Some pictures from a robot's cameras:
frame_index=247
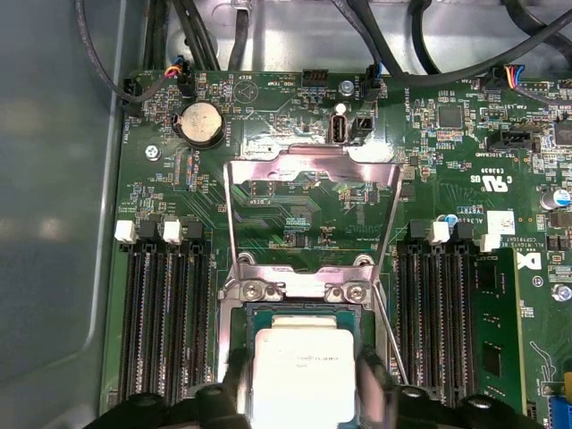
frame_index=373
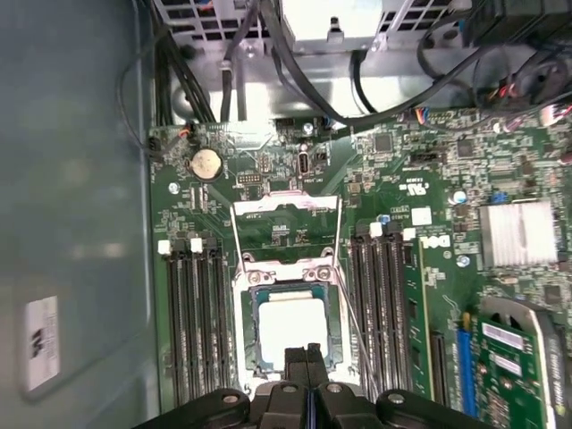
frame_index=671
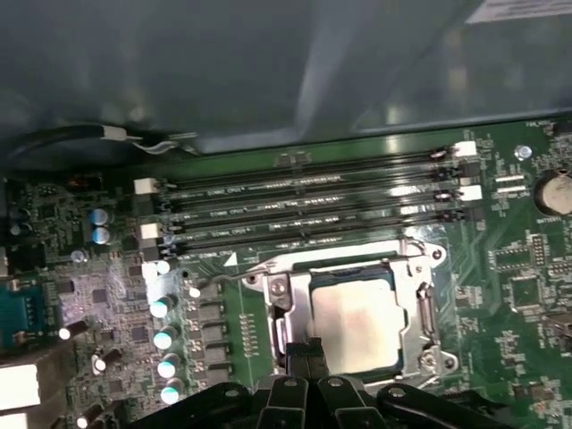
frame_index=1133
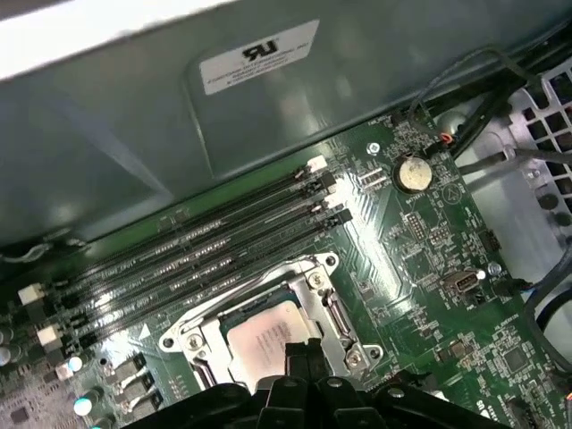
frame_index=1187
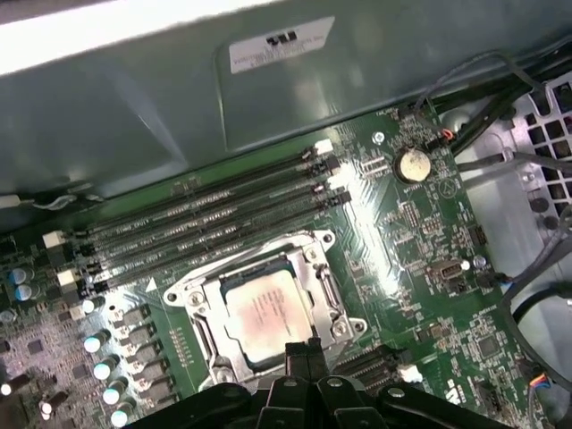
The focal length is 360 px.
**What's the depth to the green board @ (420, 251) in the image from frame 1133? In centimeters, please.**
around 20.3 centimetres

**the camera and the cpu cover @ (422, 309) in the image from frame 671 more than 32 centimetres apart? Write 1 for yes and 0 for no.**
0

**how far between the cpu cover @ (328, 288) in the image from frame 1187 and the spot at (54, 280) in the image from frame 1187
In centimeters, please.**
around 15.0 centimetres

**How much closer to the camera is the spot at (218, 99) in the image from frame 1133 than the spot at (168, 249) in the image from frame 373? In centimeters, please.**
12.6 centimetres

